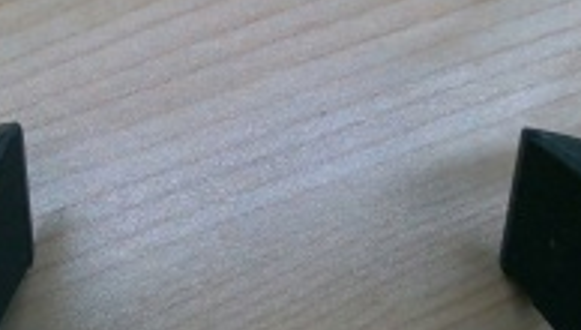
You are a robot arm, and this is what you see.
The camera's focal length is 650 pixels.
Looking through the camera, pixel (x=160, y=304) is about 10.2 centimetres away.
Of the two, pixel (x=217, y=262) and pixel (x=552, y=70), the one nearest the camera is pixel (x=217, y=262).
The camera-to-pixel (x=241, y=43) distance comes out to 12.4 centimetres.
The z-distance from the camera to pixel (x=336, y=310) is 10.6 centimetres.
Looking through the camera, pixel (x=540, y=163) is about 8.7 centimetres away.
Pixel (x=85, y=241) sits 10.4 centimetres from the camera.
